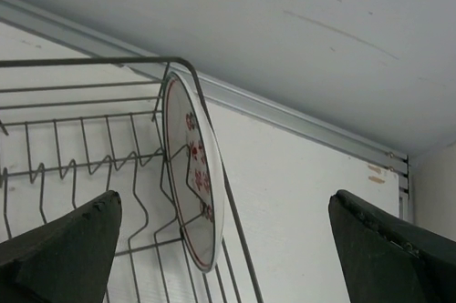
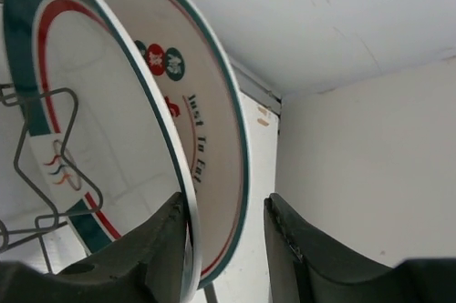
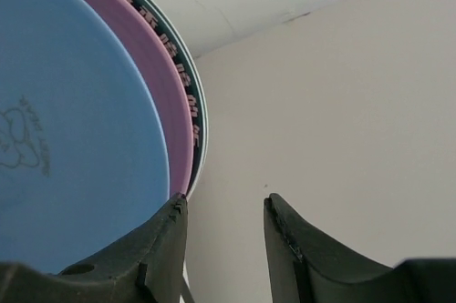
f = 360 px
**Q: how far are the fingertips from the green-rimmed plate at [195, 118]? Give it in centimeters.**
7.2 cm

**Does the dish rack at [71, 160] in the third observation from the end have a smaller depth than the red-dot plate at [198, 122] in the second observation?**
no

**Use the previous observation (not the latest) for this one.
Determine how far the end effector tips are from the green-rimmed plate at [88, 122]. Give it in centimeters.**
10.0 cm

